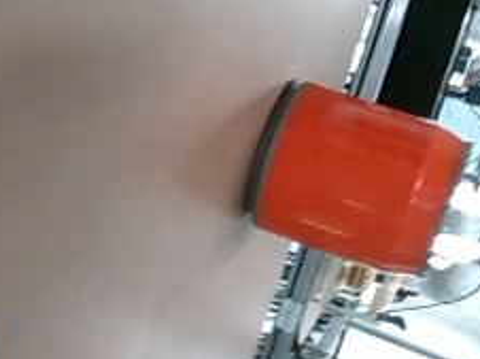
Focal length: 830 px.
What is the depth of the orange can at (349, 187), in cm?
91.0
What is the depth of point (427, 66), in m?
1.970
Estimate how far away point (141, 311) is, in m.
0.699
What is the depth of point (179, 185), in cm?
67.5
